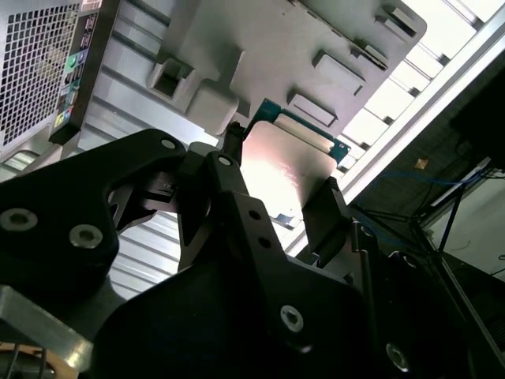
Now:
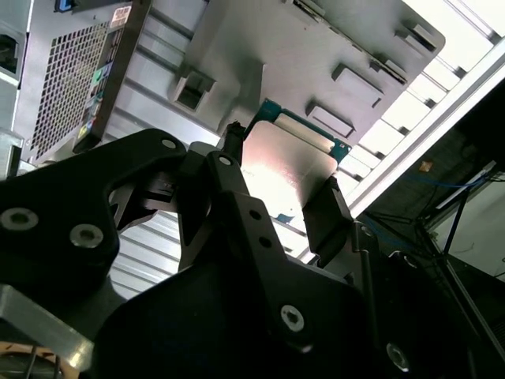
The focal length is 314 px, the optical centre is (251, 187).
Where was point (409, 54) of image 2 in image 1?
[389, 40]
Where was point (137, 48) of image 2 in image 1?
[113, 35]
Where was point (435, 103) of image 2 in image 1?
[419, 92]
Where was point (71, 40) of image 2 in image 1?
[33, 19]
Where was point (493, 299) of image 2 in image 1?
[489, 297]
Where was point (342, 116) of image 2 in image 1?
[324, 105]
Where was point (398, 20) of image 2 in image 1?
[378, 4]
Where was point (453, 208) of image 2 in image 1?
[448, 206]
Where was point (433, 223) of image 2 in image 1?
[429, 221]
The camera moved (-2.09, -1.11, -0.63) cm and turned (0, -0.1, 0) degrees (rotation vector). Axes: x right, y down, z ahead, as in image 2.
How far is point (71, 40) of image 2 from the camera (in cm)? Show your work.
In image 1: (33, 19)
Lens distortion: small
Without the rotation = (33, 19) rotated by (0, 0.1, 0) degrees = (34, 19)
Disparity in x = 34 - 71 = -37 px
Pixels from centre = 34 - 251 = -217 px
Depth = (focal length * move right - pixels from centre * move ahead) / disparity = (314 * (-2.09) - (-217) * (-0.63)) / (-37) = (-656.26 - 136.71) / (-37) = -792.97 / (-37) = 21.4 cm
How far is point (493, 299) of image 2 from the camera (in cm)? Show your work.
In image 1: (489, 297)
Lens distortion: small
Without the rotation = (489, 297) rotated by (0, 0.1, 0) degrees = (490, 297)
Disparity in x = 490 - 493 = -3 px, too small to triangulate
Depth by eye ~ 164.6 cm
